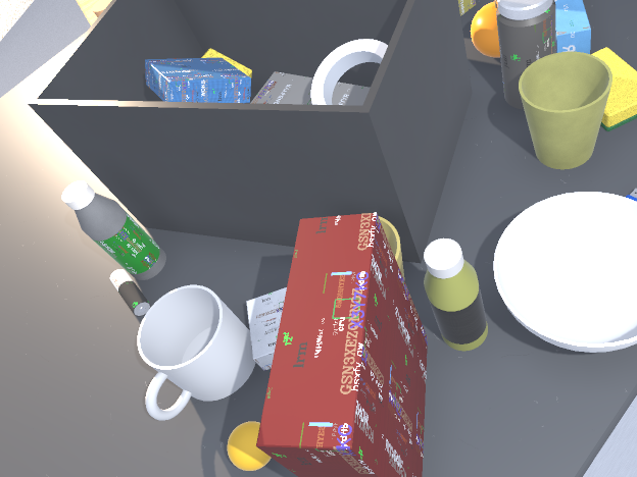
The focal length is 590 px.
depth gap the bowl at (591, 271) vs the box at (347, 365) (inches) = 7.7
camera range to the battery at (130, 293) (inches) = 27.8
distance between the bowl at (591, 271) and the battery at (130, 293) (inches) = 19.9
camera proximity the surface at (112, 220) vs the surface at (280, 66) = surface at (112, 220)
